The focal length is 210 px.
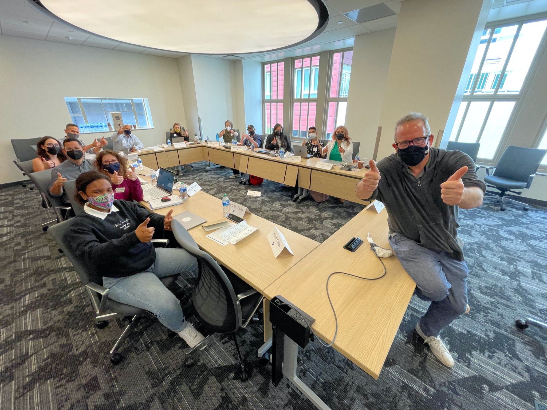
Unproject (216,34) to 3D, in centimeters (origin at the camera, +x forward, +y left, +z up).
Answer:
(200, 56, 165)

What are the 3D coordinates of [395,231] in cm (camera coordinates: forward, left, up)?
(157, -93, -20)

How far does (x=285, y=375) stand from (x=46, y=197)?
3136 millimetres

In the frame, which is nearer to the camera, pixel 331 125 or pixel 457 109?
pixel 457 109

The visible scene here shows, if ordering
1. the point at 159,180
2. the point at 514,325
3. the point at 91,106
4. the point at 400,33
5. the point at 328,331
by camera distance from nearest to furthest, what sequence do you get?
the point at 328,331, the point at 514,325, the point at 159,180, the point at 400,33, the point at 91,106

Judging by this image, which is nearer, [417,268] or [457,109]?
[417,268]

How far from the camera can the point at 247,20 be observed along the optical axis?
65.9 inches

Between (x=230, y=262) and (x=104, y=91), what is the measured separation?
274 inches

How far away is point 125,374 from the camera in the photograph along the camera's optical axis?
4.62 ft

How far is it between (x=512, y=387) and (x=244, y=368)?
68.9 inches

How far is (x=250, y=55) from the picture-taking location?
621 cm

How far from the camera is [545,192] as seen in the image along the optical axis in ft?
12.3

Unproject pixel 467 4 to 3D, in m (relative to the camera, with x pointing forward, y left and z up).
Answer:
(2.62, -2.47, 2.54)

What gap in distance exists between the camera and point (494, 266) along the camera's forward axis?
2.35 metres

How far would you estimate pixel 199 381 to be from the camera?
54.1 inches

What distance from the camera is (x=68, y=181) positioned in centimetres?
197

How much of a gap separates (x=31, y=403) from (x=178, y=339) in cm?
83

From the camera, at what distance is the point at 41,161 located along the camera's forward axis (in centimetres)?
286

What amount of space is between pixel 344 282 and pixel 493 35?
5864 millimetres

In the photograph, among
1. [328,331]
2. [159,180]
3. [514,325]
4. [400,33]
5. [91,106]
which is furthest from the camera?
[91,106]

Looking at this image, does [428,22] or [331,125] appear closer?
[428,22]

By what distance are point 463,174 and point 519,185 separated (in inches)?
150

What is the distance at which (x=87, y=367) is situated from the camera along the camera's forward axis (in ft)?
4.74
